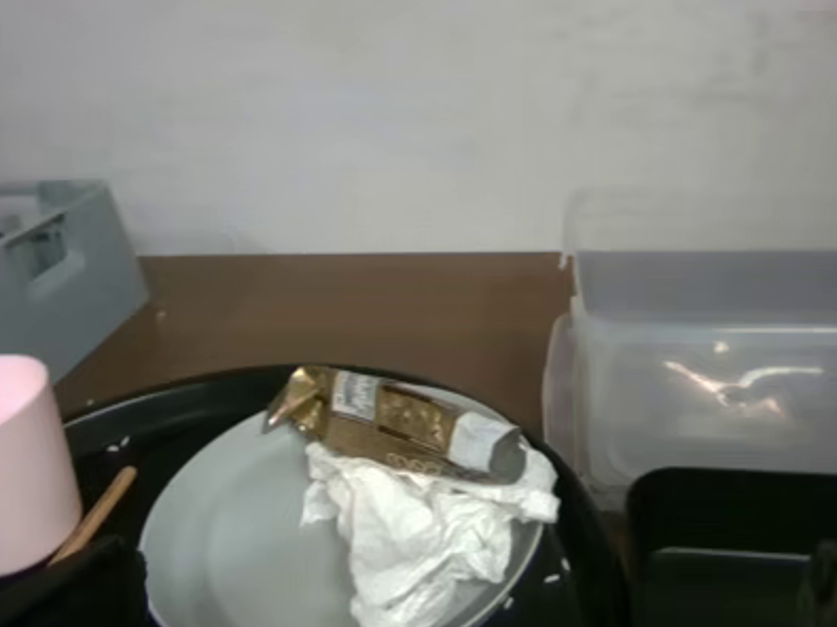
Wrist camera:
Measured sideways from the fingers, the position of the plate at pixel [251, 581] is 4 inches left.
Checking the white napkin at pixel [424, 526] against the chopstick at pixel [100, 513], the one nearer my gripper is the white napkin.
The camera sees the plate at pixel [251, 581] at a depth of 12 inches.
